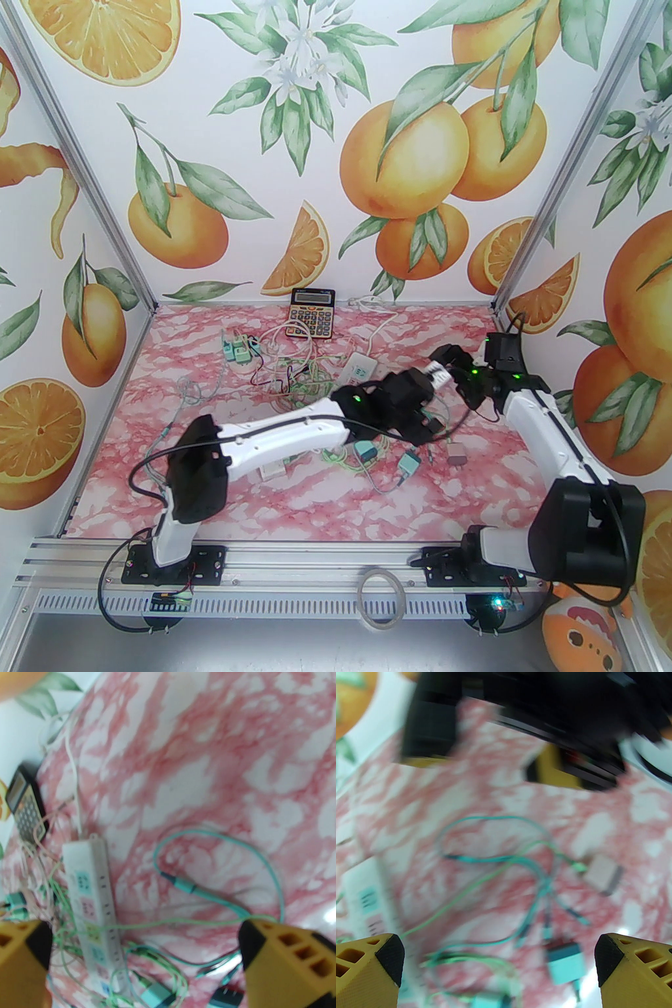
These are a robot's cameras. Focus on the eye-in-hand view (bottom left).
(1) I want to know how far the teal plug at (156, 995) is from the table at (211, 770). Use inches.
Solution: 12.0 in.
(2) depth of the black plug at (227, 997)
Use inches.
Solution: 8.1 in.
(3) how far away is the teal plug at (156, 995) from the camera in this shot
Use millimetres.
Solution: 255 mm.
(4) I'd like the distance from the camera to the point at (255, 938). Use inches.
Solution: 3.2 in.
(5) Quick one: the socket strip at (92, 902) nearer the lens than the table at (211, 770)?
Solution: No.
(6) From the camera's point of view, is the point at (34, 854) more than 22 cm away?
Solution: Yes.
